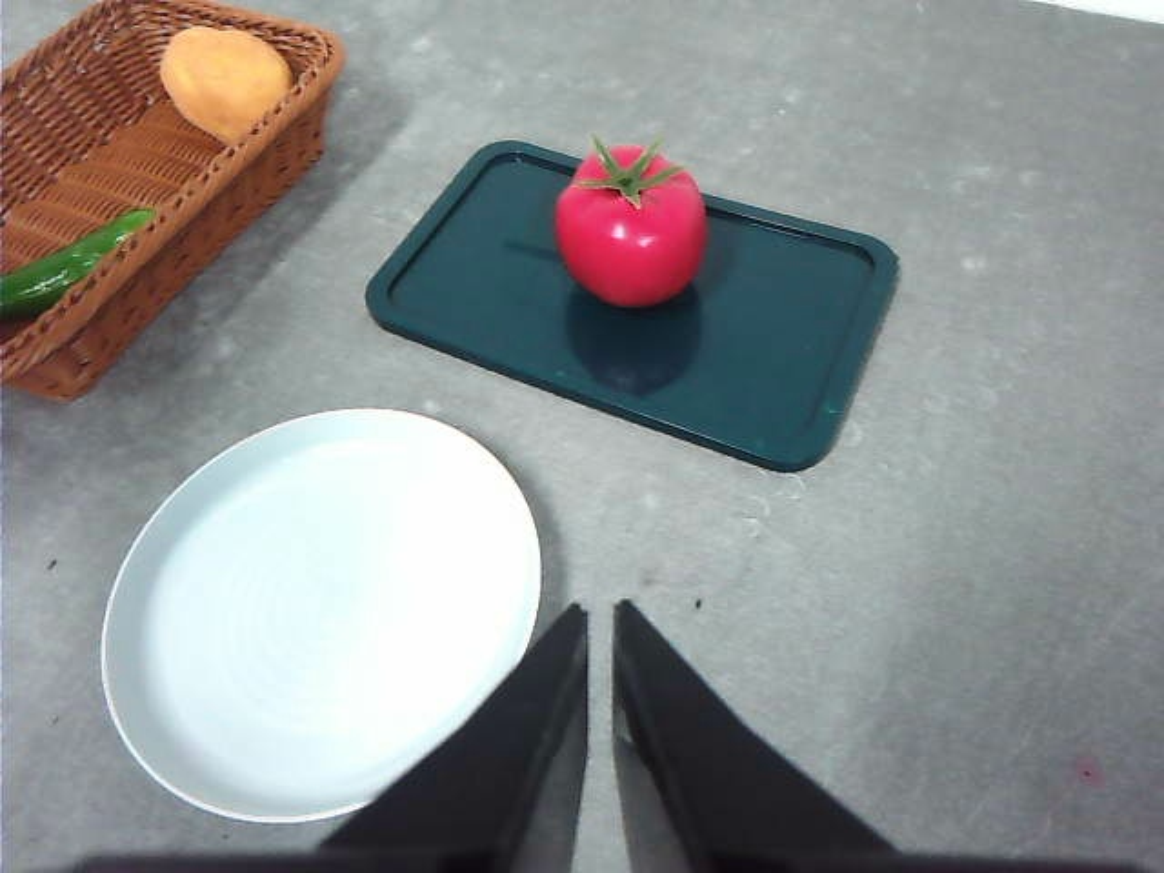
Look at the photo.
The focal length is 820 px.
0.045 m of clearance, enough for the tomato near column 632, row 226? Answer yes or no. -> No.
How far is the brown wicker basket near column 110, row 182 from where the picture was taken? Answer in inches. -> 20.8 in.
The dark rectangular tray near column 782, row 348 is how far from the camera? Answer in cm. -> 42.8 cm.
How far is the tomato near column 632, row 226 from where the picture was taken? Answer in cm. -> 39.6 cm.
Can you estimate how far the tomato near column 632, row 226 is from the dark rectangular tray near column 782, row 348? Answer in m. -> 0.103 m.
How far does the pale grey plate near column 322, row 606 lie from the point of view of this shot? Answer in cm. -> 36.2 cm.
